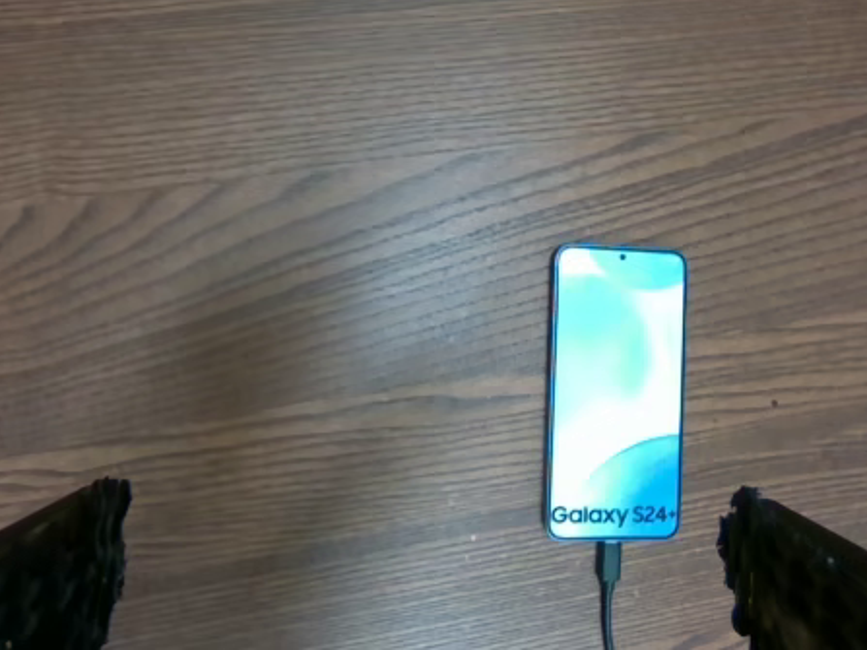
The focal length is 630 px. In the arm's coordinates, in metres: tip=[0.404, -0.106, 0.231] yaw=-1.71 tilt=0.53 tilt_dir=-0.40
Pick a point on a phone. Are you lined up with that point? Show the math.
Phone: at (617, 284)
Going straight down, the gripper lands at: (366, 390)
Offset right in the image ≈ 0.133 m
Offset up in the image ≈ 0.057 m
Image right, in the arm's axes = (cos(yaw), sin(yaw)) = (cos(-1.71), sin(-1.71)) = (-0.139, -0.990)
Image up, in the arm's axes = (-sin(yaw), cos(yaw)) = (0.990, -0.139)
Move = offset right × image right + offset up × image up = 0.133 × (-0.139, -0.990) + 0.057 × (0.990, -0.139) = (0.038, -0.140) m
New position = tip + move = (0.404, -0.106) + (0.038, -0.140) = (0.442, -0.246) m
Length of the move = √(0.038² + (-0.140)²) = 0.145 m
Lined up (within 0.02 m)? 0.145 ≥ 0.02, so no
